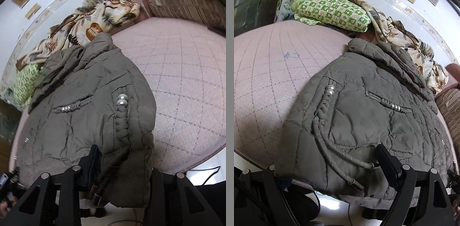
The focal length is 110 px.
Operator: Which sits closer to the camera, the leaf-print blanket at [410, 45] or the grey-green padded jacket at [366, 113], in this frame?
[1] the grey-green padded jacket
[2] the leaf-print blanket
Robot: 1
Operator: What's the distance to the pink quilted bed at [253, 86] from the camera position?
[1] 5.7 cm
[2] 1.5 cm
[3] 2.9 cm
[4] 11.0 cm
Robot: 4
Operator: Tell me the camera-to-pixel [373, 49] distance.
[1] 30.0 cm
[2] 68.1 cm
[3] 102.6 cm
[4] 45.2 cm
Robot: 1
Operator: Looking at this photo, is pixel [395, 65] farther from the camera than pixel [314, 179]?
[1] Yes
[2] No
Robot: 1
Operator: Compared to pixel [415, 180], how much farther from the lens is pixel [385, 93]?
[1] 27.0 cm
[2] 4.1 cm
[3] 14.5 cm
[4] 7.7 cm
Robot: 3
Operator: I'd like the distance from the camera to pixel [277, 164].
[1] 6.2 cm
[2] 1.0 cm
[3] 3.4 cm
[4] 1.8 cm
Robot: 1
